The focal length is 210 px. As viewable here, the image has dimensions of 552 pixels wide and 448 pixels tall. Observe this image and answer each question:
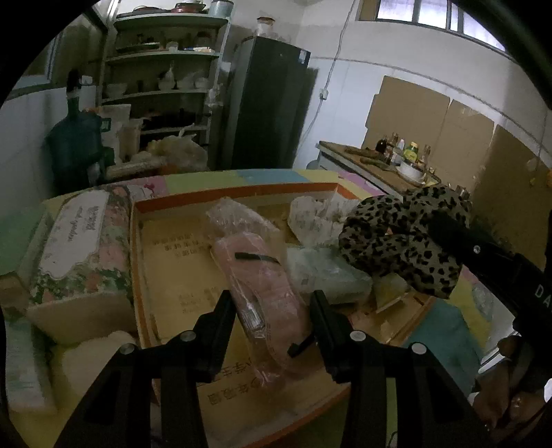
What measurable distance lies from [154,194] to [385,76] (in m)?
1.718

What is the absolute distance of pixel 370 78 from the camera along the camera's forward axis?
1175 millimetres

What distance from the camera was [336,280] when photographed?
0.168m

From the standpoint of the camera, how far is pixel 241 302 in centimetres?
10.5

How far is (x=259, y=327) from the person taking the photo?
99 mm

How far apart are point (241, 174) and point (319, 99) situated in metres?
1.864

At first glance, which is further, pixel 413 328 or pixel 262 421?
pixel 413 328

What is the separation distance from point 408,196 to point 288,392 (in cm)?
17.1

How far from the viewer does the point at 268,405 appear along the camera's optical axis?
105mm

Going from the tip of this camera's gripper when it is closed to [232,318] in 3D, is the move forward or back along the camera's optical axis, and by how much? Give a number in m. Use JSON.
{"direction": "back", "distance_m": 0.029}

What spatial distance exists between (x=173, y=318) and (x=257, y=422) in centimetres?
9.5

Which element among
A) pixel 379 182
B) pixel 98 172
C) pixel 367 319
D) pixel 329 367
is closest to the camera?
pixel 329 367

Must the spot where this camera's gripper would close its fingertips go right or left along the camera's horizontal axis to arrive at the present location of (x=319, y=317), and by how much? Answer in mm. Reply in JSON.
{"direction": "right", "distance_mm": 22}

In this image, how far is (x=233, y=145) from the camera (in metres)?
1.702

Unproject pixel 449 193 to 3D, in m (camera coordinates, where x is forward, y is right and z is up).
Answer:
(0.118, 0.134, 0.036)

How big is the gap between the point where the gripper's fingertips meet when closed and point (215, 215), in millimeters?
95

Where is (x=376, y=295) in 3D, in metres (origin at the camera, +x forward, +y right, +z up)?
(0.192, 0.103, -0.055)

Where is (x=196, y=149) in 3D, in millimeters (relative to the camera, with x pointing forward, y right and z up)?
(901, -371, 436)

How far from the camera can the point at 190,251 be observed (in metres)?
0.194

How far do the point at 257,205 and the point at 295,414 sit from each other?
232mm

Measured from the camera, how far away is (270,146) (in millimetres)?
1890

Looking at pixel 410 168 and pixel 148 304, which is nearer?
pixel 148 304

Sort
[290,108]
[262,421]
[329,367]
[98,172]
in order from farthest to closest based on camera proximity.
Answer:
1. [290,108]
2. [98,172]
3. [262,421]
4. [329,367]

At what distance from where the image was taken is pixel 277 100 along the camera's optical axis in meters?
1.569

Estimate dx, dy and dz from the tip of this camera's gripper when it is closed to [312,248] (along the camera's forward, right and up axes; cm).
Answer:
(6.4, 3.6, 2.7)

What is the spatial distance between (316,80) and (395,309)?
7.200 ft

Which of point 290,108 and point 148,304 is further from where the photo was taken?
point 290,108
